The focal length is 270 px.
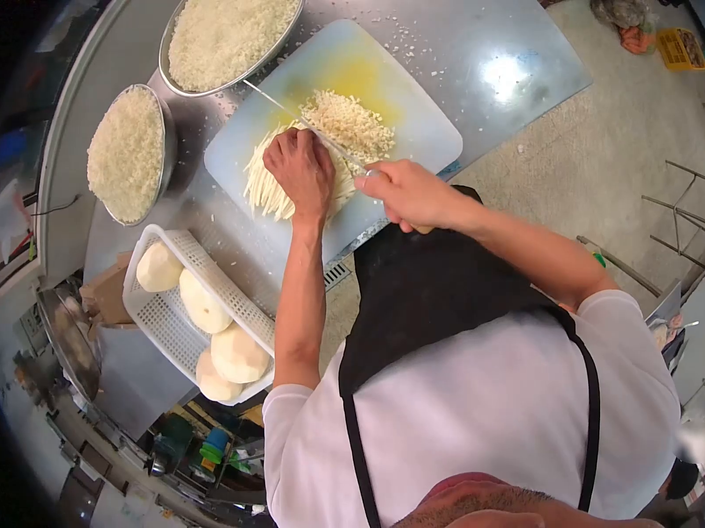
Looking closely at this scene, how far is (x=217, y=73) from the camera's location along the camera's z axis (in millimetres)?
330

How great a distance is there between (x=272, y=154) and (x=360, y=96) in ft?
0.575

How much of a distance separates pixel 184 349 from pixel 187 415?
4465 millimetres

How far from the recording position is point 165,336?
0.638 metres

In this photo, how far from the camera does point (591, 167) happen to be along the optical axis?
113.7cm

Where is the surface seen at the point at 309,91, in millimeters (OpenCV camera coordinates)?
(-85, -297, 398)

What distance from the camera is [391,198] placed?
289 mm

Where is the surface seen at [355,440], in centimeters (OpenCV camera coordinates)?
(-0.3, 13.9, 18.2)

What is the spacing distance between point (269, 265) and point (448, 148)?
0.433m

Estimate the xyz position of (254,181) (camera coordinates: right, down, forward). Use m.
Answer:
(-0.182, -0.147, 0.456)

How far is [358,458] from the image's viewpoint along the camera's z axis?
0.169 m

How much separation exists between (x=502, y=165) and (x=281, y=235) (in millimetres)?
1225

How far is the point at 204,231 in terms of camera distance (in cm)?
57.6

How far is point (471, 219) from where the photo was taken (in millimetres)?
266

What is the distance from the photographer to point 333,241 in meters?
0.504

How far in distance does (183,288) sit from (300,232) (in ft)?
1.140

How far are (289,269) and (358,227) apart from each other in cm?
15.0

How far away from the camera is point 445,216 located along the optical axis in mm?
271
